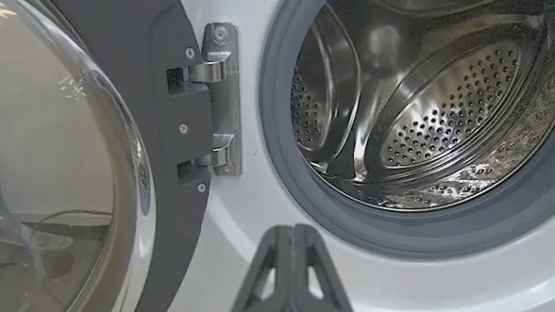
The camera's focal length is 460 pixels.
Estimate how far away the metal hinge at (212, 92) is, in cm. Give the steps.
Actual size ≈ 13.5 cm
Opposite edges: (210, 23), (215, 173)
Size in pixels = sqrt((215 - 210)^2 + (173 - 23)^2) = 150 px
Distance = focal length * actual size / size in pixels = 460 * 13.5 / 150 = 41.4 cm
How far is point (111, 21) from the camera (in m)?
0.290
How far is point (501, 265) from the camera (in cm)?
49.1
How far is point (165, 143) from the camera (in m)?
0.352
